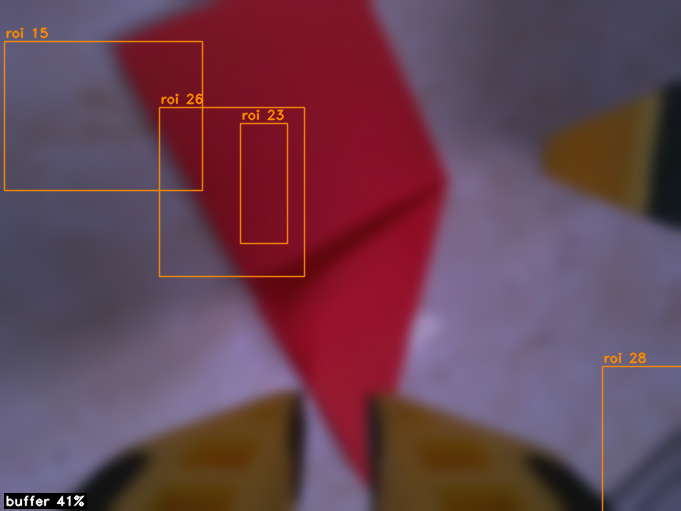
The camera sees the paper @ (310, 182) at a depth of 6.5 inches.
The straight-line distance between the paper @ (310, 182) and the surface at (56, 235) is 3.5 inches.
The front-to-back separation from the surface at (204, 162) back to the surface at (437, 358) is 1.7 inches.
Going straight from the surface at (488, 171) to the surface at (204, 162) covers 5.1 inches.
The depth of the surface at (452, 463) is 2.9 inches.
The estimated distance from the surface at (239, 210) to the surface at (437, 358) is 4.4 inches.
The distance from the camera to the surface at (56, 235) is 5.4 inches.
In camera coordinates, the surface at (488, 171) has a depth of 7.8 inches.
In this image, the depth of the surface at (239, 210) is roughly 6.1 inches.
